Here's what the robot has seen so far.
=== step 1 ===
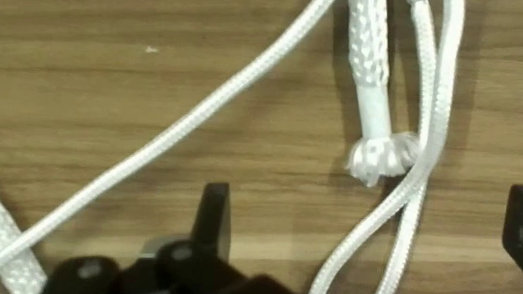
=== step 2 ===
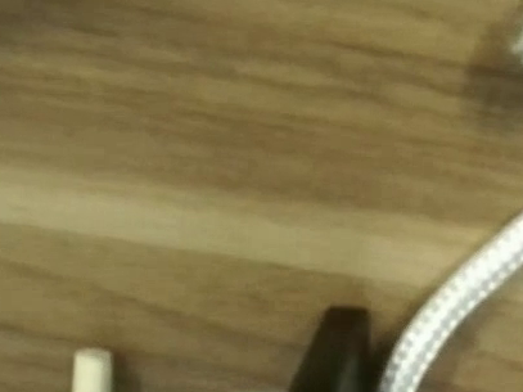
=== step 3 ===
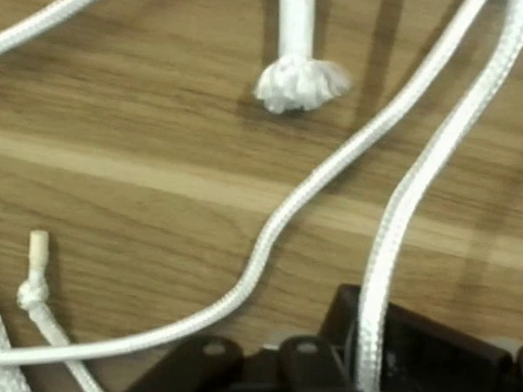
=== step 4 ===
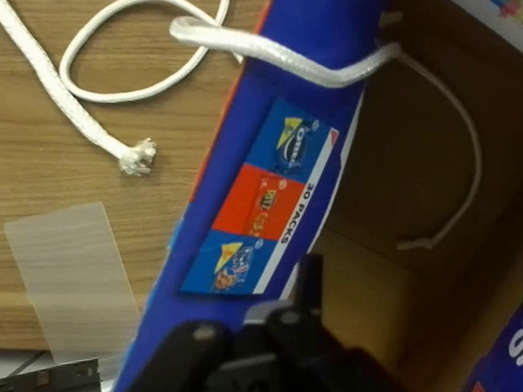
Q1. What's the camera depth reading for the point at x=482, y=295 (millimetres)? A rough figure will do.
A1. Depth: 334 mm.

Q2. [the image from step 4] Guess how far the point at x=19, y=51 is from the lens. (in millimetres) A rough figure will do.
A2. It's 447 mm away.

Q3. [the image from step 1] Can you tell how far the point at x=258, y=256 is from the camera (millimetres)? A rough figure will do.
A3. 216 mm.

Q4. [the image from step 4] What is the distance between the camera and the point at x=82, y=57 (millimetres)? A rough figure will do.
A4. Close to 436 mm.

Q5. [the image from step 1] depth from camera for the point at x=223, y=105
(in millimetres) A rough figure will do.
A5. Approximately 198 mm.

